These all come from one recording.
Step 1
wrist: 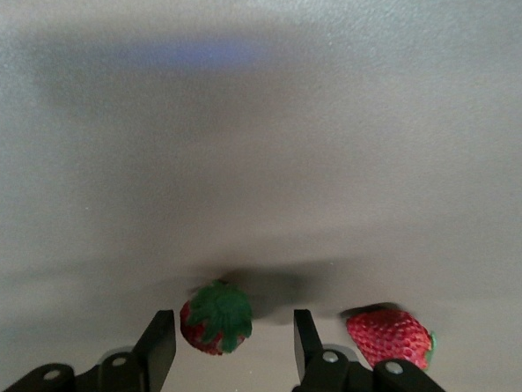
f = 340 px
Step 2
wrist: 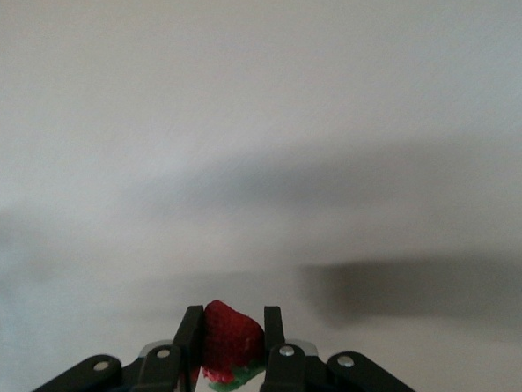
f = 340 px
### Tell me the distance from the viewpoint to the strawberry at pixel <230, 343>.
14.1 centimetres.

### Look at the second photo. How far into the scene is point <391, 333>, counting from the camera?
17.8 centimetres.

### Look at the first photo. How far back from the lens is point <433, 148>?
13.2 centimetres.

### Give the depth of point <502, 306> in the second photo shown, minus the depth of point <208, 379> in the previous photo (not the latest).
-3.6 centimetres.

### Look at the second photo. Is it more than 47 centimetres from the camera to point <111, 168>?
No.

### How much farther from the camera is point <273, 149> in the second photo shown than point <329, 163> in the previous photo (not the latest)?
5.6 centimetres.

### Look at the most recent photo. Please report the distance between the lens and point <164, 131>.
22.2 centimetres.

